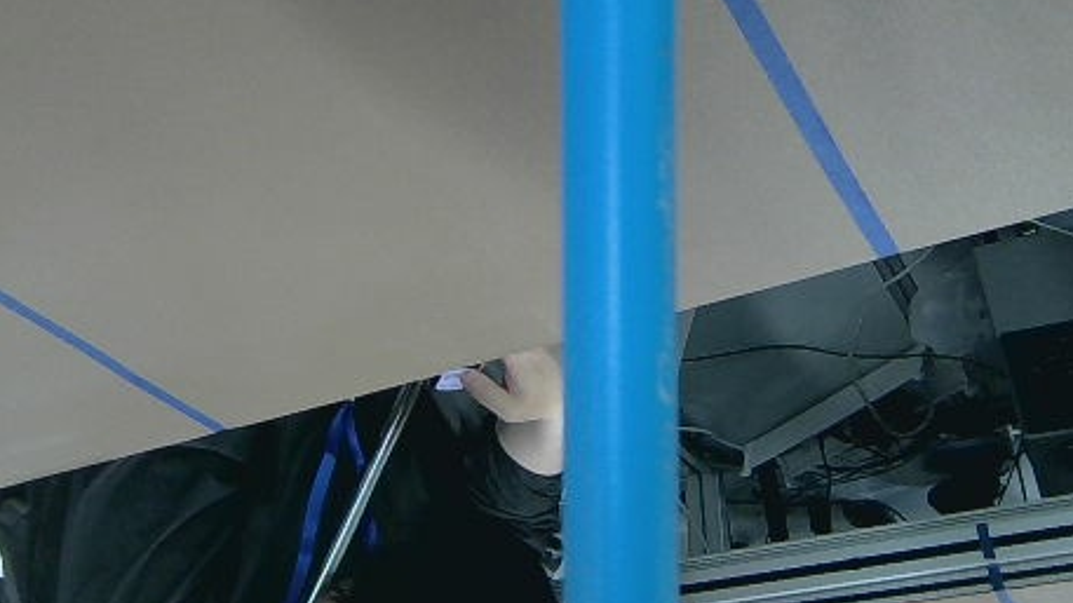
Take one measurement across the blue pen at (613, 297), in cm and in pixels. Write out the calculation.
Real size ≈ 1.2 cm
Edges: (564, 297), (675, 297)
Apparent size = 675 - 564 = 111 px
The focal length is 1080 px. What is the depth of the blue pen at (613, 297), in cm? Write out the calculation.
Depth = focal length × real size / apparent size = 1080 × 1.2 / 111 = 11.7 cm
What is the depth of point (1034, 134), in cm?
43.8
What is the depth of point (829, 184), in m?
0.467
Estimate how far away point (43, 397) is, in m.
0.650
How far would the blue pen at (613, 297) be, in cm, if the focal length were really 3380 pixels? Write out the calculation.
Depth = focal length × real size / apparent size = 3380 × 1.2 / 111 = 36.5 cm
